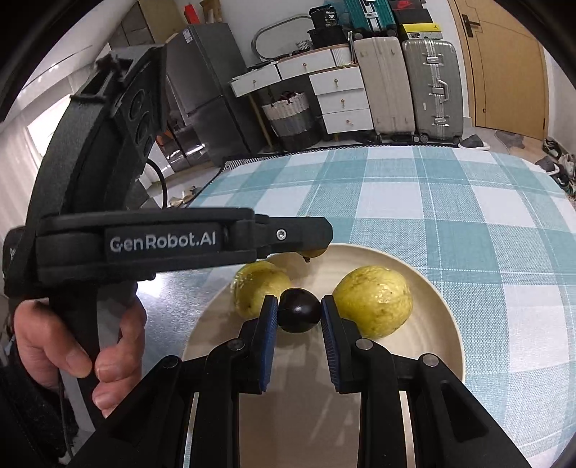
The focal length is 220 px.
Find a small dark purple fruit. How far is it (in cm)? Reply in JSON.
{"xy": [298, 307], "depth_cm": 11.4}
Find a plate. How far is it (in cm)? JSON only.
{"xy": [301, 424], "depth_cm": 11.2}
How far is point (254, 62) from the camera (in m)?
1.456
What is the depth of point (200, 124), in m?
1.739
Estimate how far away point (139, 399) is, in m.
0.043
